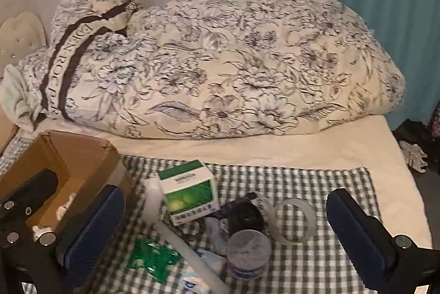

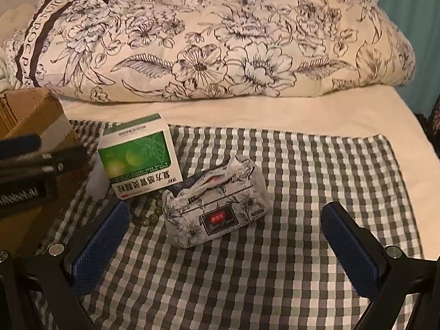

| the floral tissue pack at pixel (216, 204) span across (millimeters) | 79 |
